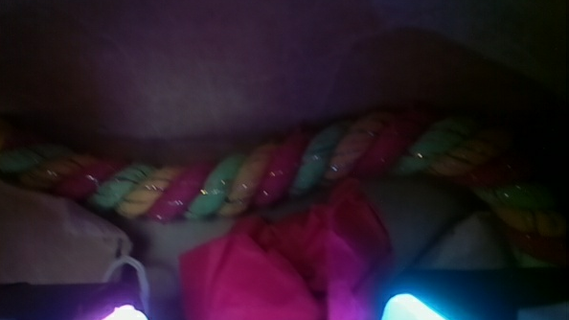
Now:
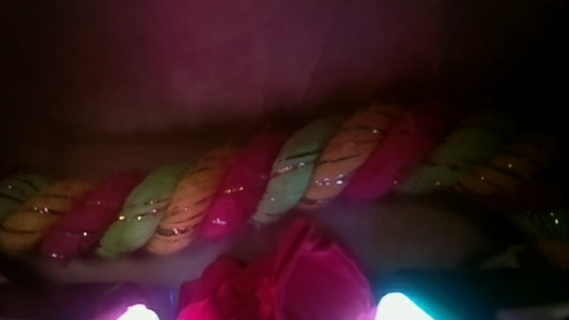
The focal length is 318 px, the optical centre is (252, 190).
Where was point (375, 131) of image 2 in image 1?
[370, 134]
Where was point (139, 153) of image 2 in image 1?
[209, 148]
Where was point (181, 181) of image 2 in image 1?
[241, 167]
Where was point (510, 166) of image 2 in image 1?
[463, 156]
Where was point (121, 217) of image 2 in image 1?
[203, 192]
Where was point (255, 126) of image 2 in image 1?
[289, 129]
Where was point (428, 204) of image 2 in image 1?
[416, 182]
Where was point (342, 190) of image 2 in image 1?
[348, 173]
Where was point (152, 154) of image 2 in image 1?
[218, 149]
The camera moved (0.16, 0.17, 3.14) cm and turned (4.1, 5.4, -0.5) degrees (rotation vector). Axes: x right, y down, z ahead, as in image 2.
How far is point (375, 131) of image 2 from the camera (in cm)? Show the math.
Match in image 1: (370, 134)
Lens distortion: small
Corrected for the turn = (370, 134) rotated by (-4.1, -5.4, 0.5) degrees = (336, 159)
Parallax in x = 336 − 375 = -39 px
Pixels from centre = 336 − 252 = 84 px
Depth = (focal length × move right − pixels from centre × move ahead) ÷ parallax = (318 × 0.16 − 84 × 3.14) ÷ (-39) = (50.88 − 263.76) ÷ (-39) = -212.88 ÷ (-39) = 5.5 cm
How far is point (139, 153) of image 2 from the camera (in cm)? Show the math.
Match in image 1: (209, 148)
Lens distortion: small
Corrected for the turn = (209, 148) rotated by (-4.1, -5.4, 0.5) degrees = (179, 170)
Parallax in x = 179 − 139 = 40 px
Pixels from centre = 179 − 252 = -73 px
Depth = (focal length × move right − pixels from centre × move ahead) ÷ parallax = (318 × 0.16 − (-73) × 3.14) ÷ 40 = (50.88 − (-229.22)) ÷ 40 = 280.1 ÷ 40 = 7.0 cm
